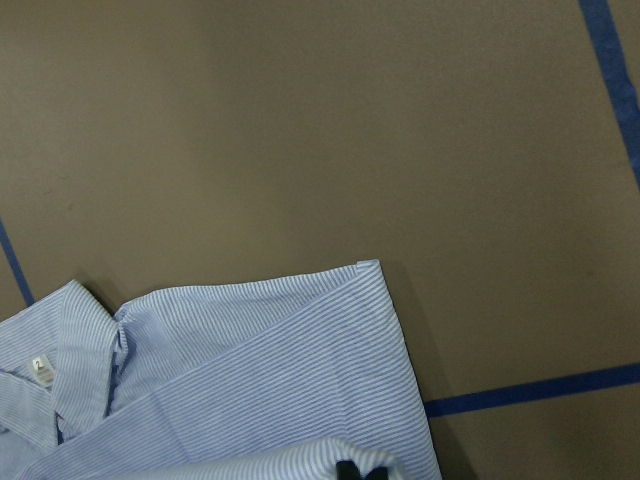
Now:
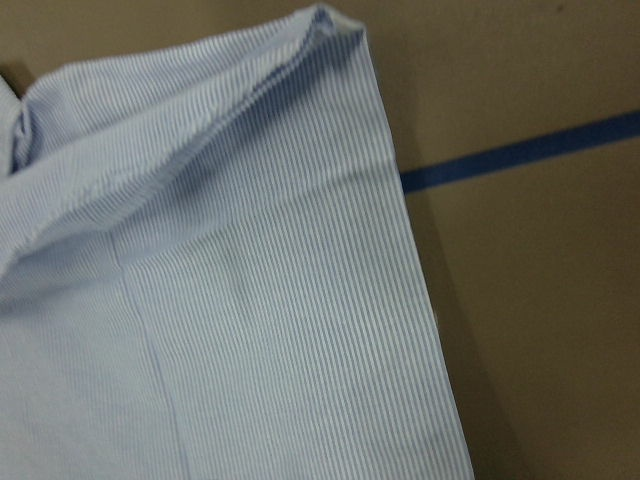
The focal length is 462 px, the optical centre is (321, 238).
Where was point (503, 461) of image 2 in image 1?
out of view
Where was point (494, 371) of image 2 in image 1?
out of view
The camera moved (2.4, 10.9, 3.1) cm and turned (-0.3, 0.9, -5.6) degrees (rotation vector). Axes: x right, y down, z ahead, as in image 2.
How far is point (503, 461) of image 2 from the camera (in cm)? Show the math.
In image 1: out of view, so can't triangulate
Depth by eye ~ 21.8 cm
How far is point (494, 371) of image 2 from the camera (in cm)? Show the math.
In image 1: out of view, so can't triangulate
Depth by eye ~ 21.4 cm
